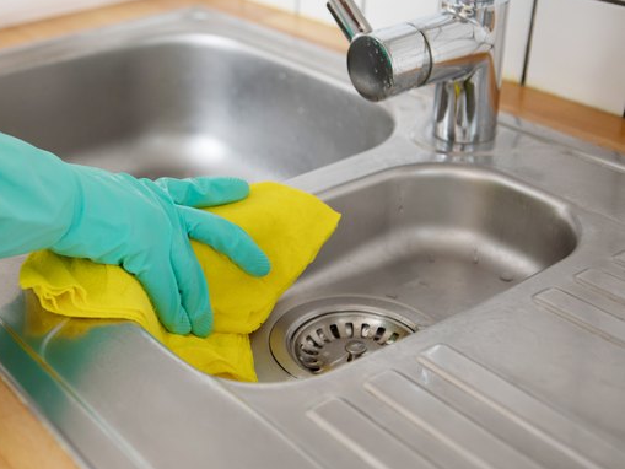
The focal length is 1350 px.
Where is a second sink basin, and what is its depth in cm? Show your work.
Position in the image: (410, 260)
Opposite edges: (253, 341), (543, 194)
Apparent size = sqrt((543 - 253)^2 + (341 - 194)^2) = 325 px
Real size ≈ 23.9 cm
Distance = focal length * real size / apparent size = 1350 * 23.9 / 325 = 99.3 cm
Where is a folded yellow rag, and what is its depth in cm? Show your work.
Position in the image: (227, 281)
Opposite edges: (46, 308), (338, 222)
Apparent size = sqrt((338 - 46)^2 + (308 - 222)^2) = 304 px
Real size ≈ 20.8 cm
Distance = focal length * real size / apparent size = 1350 * 20.8 / 304 = 92.4 cm
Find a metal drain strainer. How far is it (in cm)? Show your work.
Position in the image: (338, 333)
Opposite edges: (270, 348), (420, 314)
Apparent size = sqrt((420 - 270)^2 + (348 - 314)^2) = 154 px
Real size ≈ 11.1 cm
Distance = focal length * real size / apparent size = 1350 * 11.1 / 154 = 97.3 cm
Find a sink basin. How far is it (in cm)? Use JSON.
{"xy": [160, 106], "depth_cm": 127.8}
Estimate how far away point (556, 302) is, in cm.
82.3
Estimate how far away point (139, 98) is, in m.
1.275
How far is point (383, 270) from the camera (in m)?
1.018
